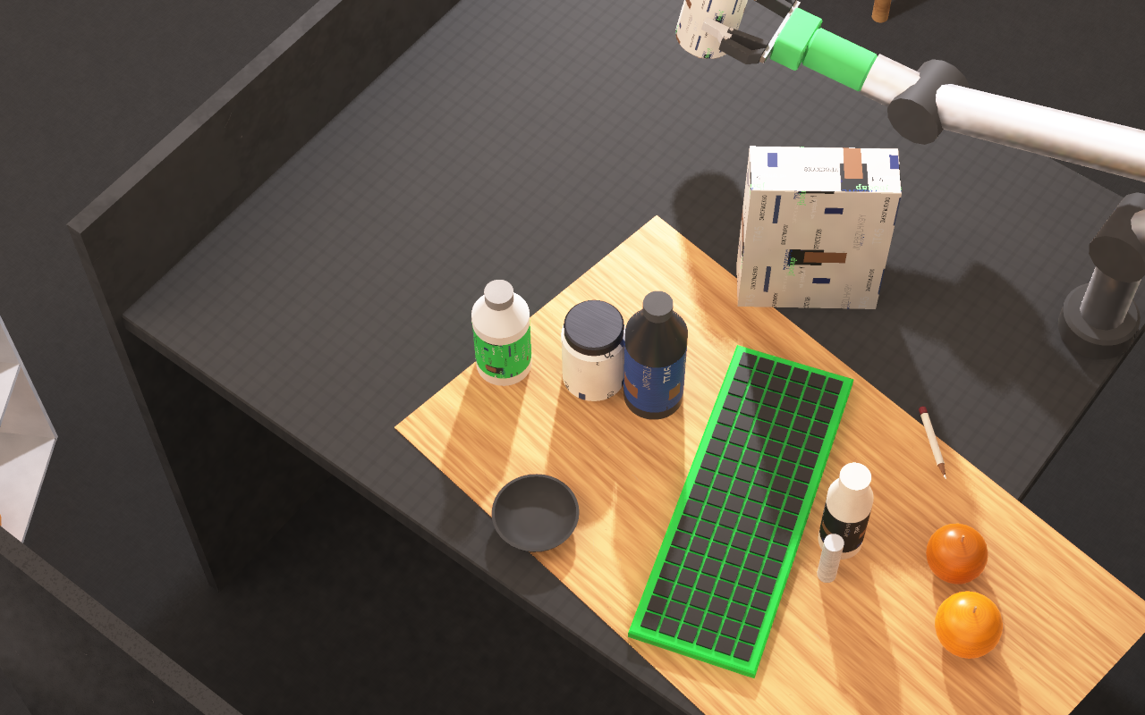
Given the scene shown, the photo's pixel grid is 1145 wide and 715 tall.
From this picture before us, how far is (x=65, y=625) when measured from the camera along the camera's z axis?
177.3cm

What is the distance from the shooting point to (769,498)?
6.257 ft

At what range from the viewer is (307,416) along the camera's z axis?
1986mm

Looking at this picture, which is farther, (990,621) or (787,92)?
(787,92)

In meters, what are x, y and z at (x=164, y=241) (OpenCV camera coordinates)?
(-0.448, -0.127, 2.053)

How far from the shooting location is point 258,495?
8.442 ft

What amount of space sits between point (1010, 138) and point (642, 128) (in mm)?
465

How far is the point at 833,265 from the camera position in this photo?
6.513ft

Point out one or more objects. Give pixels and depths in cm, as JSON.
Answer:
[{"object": "box", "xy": [817, 226], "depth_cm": 192.8}, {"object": "cylinder", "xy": [830, 558], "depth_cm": 182.8}]

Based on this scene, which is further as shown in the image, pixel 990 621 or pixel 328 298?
pixel 328 298

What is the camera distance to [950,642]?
5.893 ft

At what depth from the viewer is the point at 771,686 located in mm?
1814

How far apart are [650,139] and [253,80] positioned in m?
0.47

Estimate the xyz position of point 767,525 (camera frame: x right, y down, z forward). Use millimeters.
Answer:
(198, 169, 1891)

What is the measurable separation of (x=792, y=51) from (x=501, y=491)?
56.4 cm

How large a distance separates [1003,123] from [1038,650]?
53.2 centimetres

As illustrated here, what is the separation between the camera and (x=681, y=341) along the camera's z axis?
1.88m

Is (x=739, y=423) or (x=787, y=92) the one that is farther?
(x=787, y=92)
